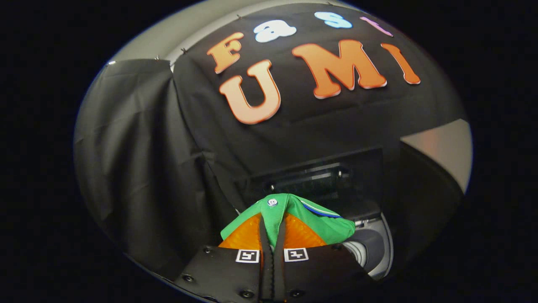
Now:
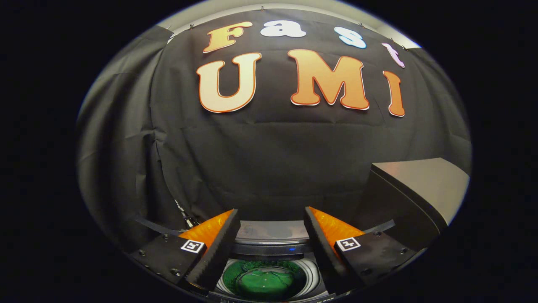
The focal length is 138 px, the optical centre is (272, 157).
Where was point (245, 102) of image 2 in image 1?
[275, 107]
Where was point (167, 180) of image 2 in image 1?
[226, 191]
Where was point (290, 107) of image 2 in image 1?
[317, 102]
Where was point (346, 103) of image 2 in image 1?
[365, 84]
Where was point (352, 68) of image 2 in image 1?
[355, 50]
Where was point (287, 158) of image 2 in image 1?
[329, 148]
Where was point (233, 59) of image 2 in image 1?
[248, 72]
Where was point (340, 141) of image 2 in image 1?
[371, 122]
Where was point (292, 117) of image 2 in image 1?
[322, 110]
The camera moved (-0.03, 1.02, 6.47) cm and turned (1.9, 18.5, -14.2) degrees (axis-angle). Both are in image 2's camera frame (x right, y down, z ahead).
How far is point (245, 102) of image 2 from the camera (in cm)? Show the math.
Match in image 1: (275, 107)
Lens distortion: too large to triangulate
Depth by eye ~ 54.4 cm
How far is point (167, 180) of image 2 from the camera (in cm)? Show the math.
Match in image 1: (226, 191)
Lens distortion: too large to triangulate
Depth by eye ~ 58.8 cm
